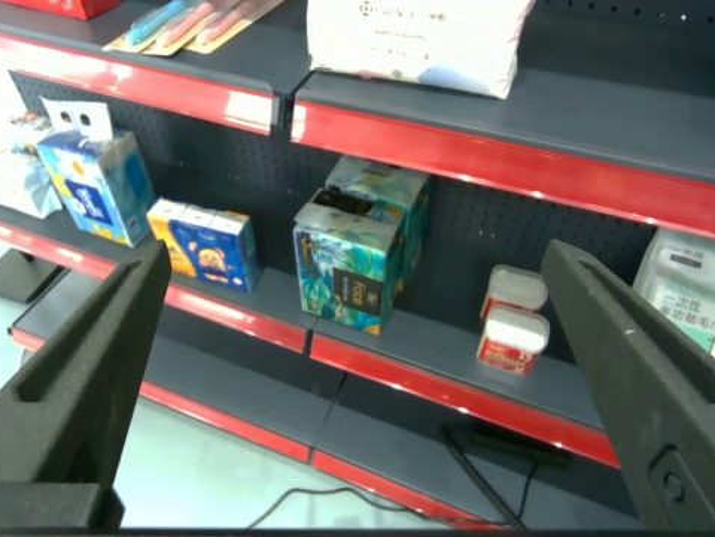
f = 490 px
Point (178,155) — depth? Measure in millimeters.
About 927 millimeters.
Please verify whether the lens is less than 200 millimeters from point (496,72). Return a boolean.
False
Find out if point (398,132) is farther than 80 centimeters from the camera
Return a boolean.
False
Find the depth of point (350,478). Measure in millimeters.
About 971 millimeters.
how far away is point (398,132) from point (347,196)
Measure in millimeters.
About 231 millimeters.
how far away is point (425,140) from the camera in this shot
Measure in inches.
About 17.3 inches.
